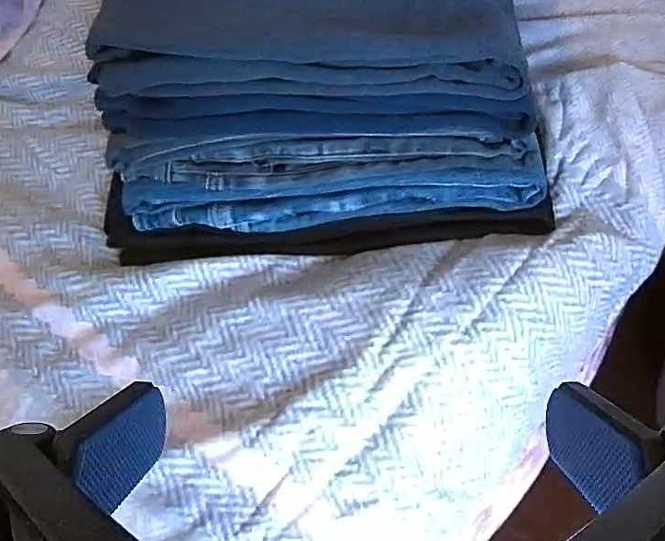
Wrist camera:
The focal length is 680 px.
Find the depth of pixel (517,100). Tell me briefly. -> Estimated at 44.8 cm.
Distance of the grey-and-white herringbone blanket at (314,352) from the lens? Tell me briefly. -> I'd say 43.3 cm.
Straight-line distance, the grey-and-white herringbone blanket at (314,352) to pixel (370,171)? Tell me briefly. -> About 13.1 cm, straight-line.
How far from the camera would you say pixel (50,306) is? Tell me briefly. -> Somewhere near 49.7 cm.
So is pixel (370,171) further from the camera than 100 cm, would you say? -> no
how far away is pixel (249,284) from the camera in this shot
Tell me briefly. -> It's roughly 47.5 cm from the lens.
